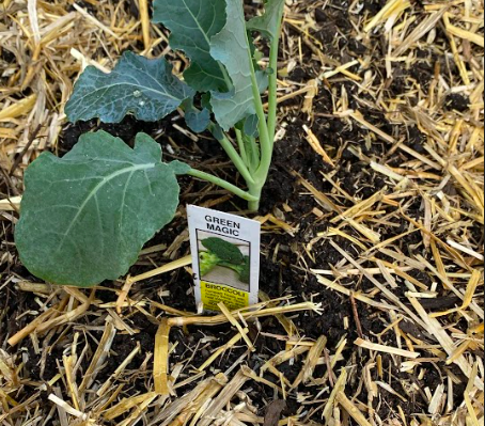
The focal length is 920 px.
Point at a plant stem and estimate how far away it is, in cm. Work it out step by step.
Location: (223, 185)
Edge pixels: (190, 170), (257, 200)
Apparent size = √((257 - 190)² + (200 - 170)²) = 73 px
True size ≈ 5.7 cm
Depth = focal length × true size / apparent size = 920 × 5.7 / 73 = 71.8 cm
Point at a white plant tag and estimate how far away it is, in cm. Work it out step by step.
Location: (224, 258)
Edge pixels: (215, 210), (233, 310)
Apparent size = √((233 - 215)² + (310 - 210)²) = 102 px
True size ≈ 7.2 cm
Depth = focal length × true size / apparent size = 920 × 7.2 / 102 = 64.9 cm
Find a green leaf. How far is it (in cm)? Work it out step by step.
Location: (94, 208)
Edge pixels: (24, 264), (160, 157)
Apparent size = √((160 - 24)² + (264 - 157)²) = 173 px
True size ≈ 11.6 cm
Depth = focal length × true size / apparent size = 920 × 11.6 / 173 = 61.7 cm
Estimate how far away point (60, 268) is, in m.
0.620
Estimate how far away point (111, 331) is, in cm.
69.6
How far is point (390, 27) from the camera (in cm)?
88.9
